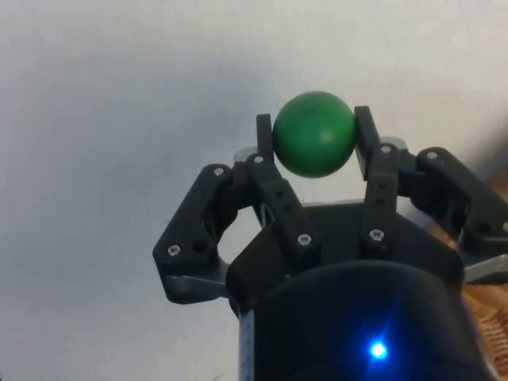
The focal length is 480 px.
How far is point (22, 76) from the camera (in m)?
0.329
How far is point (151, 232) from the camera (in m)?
0.411
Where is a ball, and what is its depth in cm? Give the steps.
Pixel: (314, 133)
Edge pixels: (313, 91), (313, 177)
Span in the image = 177 − 91 = 86 px
True span ≈ 3.6 cm
Depth = focal length × true span / span in the image = 480 × 3.6 / 86 = 20.1 cm
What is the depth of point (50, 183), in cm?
38.0
